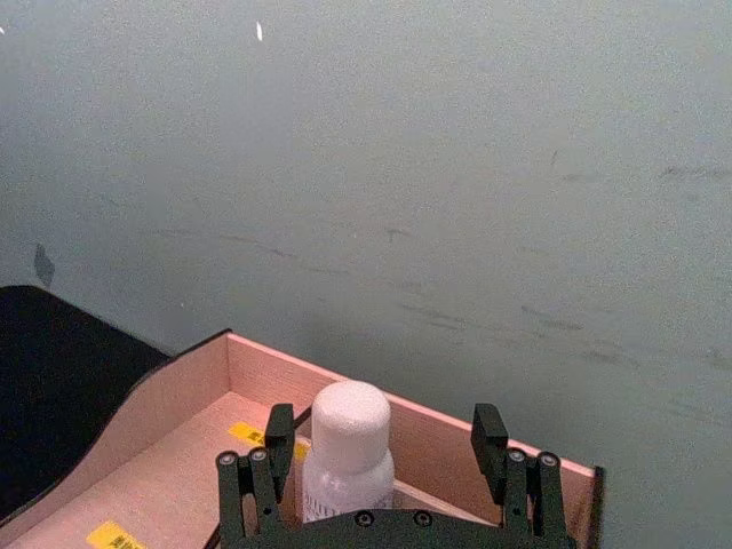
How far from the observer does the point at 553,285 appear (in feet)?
0.977

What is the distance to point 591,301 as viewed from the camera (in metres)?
0.287

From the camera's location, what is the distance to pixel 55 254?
68.3cm

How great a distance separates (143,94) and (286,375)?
334 mm

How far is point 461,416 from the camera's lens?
1.212 ft

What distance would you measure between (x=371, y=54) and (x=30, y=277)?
0.743 meters

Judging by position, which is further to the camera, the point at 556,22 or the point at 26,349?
the point at 26,349

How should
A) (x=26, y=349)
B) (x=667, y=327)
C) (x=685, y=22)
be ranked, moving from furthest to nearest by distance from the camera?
(x=26, y=349) → (x=667, y=327) → (x=685, y=22)

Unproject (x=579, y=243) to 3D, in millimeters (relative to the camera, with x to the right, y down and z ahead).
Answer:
(136, -20, 281)

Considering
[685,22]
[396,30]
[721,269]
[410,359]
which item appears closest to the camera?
[685,22]

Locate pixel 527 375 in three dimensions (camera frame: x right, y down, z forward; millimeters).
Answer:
(120, 74, 327)

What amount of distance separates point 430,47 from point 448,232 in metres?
0.124

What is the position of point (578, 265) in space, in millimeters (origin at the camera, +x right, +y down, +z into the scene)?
(137, -6, 285)

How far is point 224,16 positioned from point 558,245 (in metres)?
0.322

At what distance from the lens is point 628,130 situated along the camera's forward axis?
0.816ft

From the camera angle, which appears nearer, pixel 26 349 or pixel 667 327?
pixel 667 327

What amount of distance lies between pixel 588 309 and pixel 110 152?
1.731ft

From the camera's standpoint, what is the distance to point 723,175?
0.233 meters

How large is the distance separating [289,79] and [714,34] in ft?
0.891

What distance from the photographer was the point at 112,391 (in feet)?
1.665

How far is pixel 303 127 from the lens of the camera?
0.365m

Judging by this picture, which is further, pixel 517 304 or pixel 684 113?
pixel 517 304

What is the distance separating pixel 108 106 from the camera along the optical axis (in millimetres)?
499
